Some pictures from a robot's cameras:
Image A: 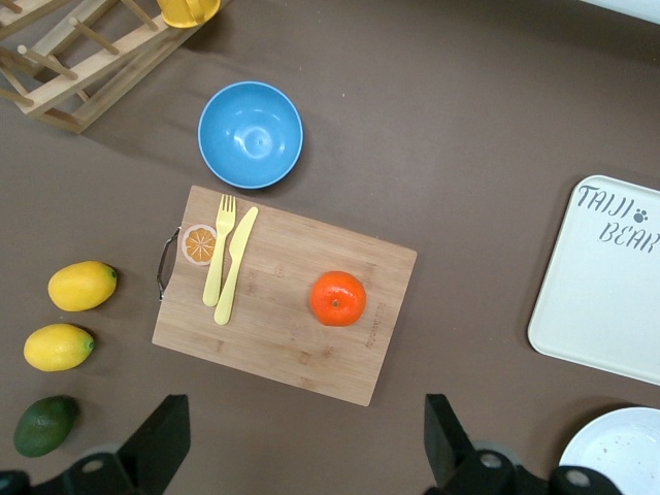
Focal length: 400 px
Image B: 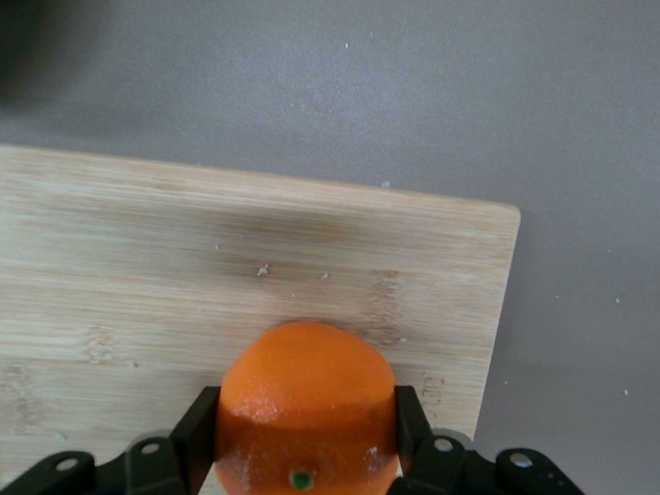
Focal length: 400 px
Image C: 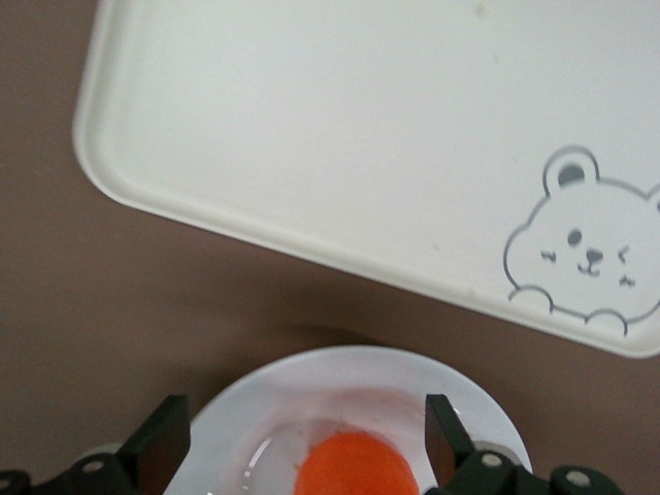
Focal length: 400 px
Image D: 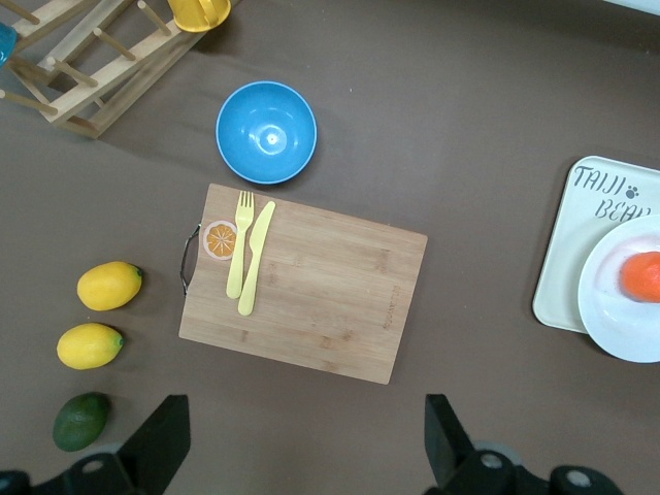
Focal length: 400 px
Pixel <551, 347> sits 63 cm from the camera.
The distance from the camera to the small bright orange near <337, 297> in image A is 51 cm.
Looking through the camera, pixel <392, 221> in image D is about 60 cm away.
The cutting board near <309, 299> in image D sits 60 cm from the camera.
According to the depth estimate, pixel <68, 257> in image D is 59 cm from the camera.
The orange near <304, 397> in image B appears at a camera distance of 13 cm.
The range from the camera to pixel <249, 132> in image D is 56 cm.
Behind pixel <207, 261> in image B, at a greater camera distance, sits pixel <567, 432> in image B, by 5 cm.
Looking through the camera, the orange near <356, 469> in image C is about 22 cm away.
